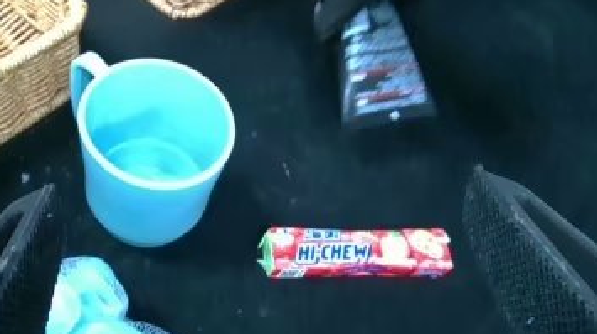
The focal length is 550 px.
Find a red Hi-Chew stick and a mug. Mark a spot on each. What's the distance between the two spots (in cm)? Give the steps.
Red Hi-Chew stick: at (303, 252), depth ~ 33.9 cm
Mug: at (153, 114), depth ~ 31.9 cm
Difference across the image ~ 12.2 cm
Depth difference = 33.9 - 31.9 = 2.0 cm
Straight-line distance = sqrt(difference across the image**2 + depth difference**2) = sqrt(12.2**2 + 2.0**2) = 12.4 cm
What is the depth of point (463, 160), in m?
0.423
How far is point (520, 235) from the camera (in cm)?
9.8
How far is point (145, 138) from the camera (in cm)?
33.7
